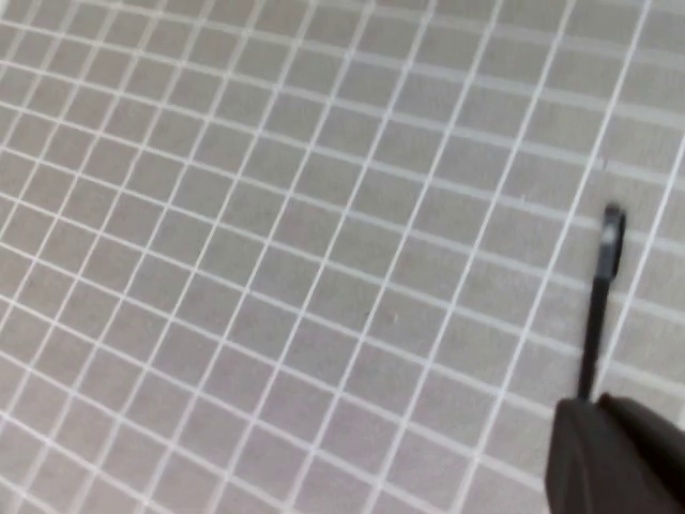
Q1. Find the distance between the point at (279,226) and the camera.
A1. 43.1 centimetres

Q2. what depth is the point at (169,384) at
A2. 42.6 centimetres

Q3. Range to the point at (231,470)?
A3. 39.7 centimetres

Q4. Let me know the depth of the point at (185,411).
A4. 41.8 centimetres

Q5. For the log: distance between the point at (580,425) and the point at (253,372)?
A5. 32.5 centimetres

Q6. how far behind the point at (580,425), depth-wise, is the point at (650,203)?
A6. 26.1 centimetres

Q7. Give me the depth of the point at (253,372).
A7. 41.2 centimetres

